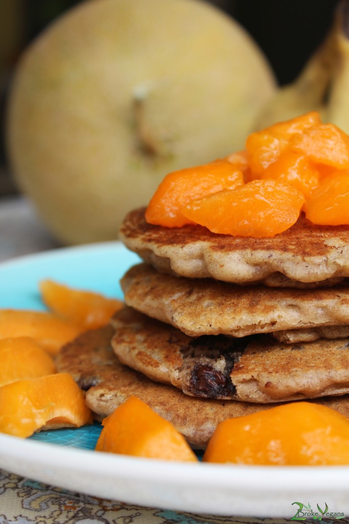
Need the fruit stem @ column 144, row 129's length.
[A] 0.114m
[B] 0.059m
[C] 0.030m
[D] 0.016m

[C] 0.030m

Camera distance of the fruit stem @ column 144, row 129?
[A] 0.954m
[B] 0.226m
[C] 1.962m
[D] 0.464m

[D] 0.464m

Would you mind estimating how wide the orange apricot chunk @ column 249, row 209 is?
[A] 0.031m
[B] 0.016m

[B] 0.016m

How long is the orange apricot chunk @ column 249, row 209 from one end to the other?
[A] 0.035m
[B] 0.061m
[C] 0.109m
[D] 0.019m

[A] 0.035m

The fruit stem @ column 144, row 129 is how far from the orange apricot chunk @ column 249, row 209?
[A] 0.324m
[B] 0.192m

[B] 0.192m

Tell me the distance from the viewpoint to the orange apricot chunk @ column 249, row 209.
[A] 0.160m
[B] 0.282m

[B] 0.282m

